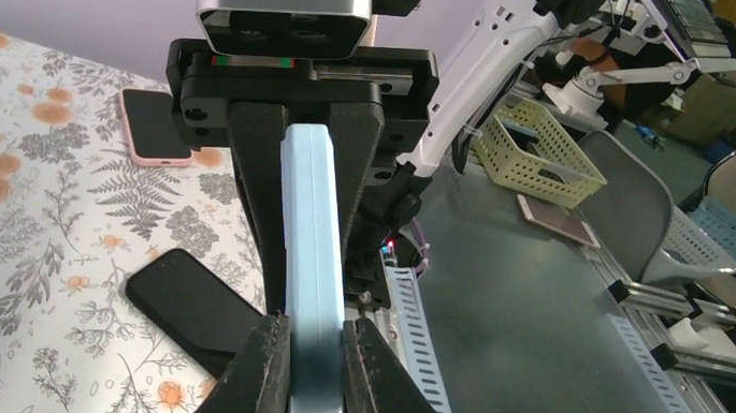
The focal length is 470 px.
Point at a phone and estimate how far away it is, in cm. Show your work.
Position in the image: (197, 309)
Edge pixels: (168, 334), (217, 277)
Size in pixels = sqrt((217 - 168)**2 + (334 - 277)**2) = 75 px
True size ~ 7.2 cm
Depth = focal length * true size / size in pixels = 470 * 7.2 / 75 = 45.1 cm
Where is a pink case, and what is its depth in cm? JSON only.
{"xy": [146, 162], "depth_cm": 55.9}
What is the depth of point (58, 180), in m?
0.496
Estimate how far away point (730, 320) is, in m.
0.773
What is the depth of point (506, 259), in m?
0.704
